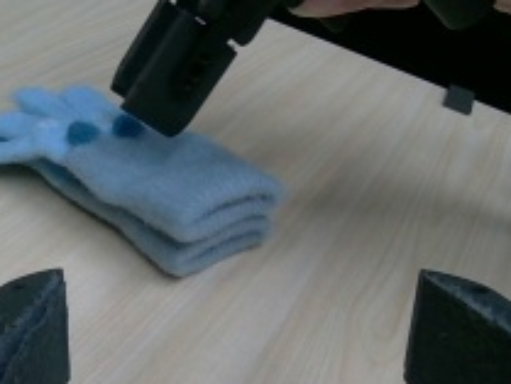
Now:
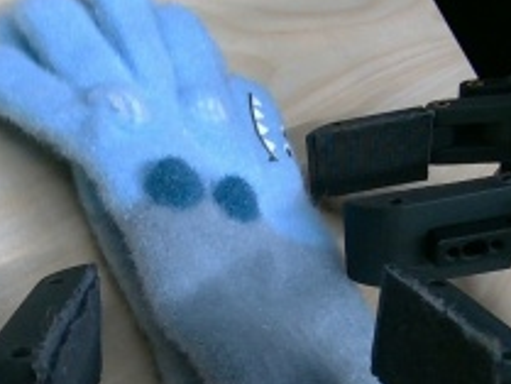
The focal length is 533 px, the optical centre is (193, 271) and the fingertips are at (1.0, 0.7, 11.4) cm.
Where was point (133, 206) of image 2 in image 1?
[65, 152]
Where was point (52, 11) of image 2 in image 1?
[3, 116]
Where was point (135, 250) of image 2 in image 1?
[78, 173]
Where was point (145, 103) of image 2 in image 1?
[57, 120]
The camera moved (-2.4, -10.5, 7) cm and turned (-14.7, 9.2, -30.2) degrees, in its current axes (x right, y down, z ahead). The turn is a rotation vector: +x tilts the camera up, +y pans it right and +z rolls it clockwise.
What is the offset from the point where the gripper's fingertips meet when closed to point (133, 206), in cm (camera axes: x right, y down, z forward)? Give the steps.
Same point in image 1: (65, 152)
Lens distortion: small
With the camera's turn undone = (65, 152) rotated by (14.7, -9.2, 30.2) degrees = (84, -90)
Parallax in y = -90 - 206 = -296 px
Pixels from centre = -90 - 271 = -361 px
Depth = (focal length * move down - pixels from centre * move ahead) / parallax = (533 * (-10.5) - (-361) * 7) / (-296) = (-5596.5 - (-2527)) / (-296) = -3069.5 / (-296) = 10.4 cm
Right of the camera = (x - centre x) * depth / focal length = (133 - 193) * 10.4 / 533 = -1.2 cm
Down from the camera = (y - centre y) * depth / focal length = (206 - 271) * 10.4 / 533 = -1.3 cm
Offset = (right, down, depth) - fingertips = (-1.2, -1.3, 10.4) - (1.0, 0.7, 11.4) = (-2.2, -2.0, -1.0) cm
Would the fingertips close on that exact spot? no
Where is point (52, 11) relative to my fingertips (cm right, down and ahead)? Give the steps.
Same point in image 1: (3, 116)
Lens distortion: small
With the camera's turn undone = (3, 116) rotated by (14.7, -9.2, 30.2) degrees = (37, -180)
Parallax in y = -180 - 11 = -191 px
Pixels from centre = -180 - 271 = -451 px
Depth = (focal length * move down - pixels from centre * move ahead) / parallax = (533 * (-10.5) - (-451) * 7) / (-191) = (-5596.5 - (-3157)) / (-191) = -2439.5 / (-191) = 12.8 cm
Right of the camera = (x - centre x) * depth / focal length = (52 - 193) * 12.8 / 533 = -3.4 cm
Down from the camera = (y - centre y) * depth / focal length = (11 - 271) * 12.8 / 533 = -6.2 cm
Offset = (right, down, depth) - fingertips = (-3.4, -6.2, 12.8) - (1.0, 0.7, 11.4) = (-4.4, -6.9, 1.4) cm
Would the fingertips close on that exact spot? no
